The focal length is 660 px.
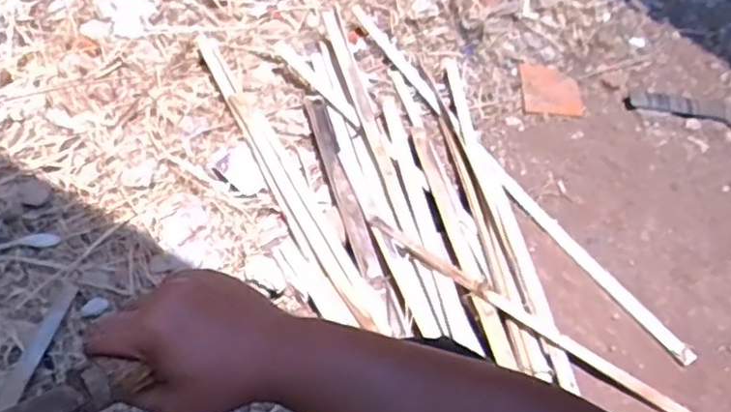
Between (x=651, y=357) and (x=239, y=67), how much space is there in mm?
884

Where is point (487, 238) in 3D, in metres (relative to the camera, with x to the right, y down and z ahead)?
(0.206, 0.055, 1.103)

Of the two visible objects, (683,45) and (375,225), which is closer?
(375,225)

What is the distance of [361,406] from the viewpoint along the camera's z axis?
401mm

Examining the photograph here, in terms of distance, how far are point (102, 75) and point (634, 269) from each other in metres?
1.03

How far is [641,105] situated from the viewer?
1379 millimetres

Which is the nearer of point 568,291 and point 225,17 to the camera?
point 568,291

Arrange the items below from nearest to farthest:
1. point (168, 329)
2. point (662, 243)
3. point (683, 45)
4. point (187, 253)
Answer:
1. point (168, 329)
2. point (187, 253)
3. point (662, 243)
4. point (683, 45)

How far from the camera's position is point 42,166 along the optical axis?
108.8 centimetres

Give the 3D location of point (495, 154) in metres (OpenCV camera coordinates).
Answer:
(0.247, -0.098, 1.239)

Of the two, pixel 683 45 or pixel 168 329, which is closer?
pixel 168 329

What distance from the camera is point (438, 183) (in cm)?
114.6

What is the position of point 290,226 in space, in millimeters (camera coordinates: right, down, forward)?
(-120, 33, 1056)

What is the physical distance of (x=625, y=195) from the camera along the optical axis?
3.972 feet

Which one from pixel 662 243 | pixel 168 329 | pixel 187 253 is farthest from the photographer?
pixel 662 243

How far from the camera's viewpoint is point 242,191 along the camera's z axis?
42.56 inches

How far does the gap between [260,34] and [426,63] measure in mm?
349

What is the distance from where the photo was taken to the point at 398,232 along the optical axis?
1.04 meters

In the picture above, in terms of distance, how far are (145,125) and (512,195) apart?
66.6cm

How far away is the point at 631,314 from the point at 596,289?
6.7 cm

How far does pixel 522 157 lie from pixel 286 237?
1.610 ft

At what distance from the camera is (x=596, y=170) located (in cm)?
123.4

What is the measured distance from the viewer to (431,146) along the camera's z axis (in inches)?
48.03
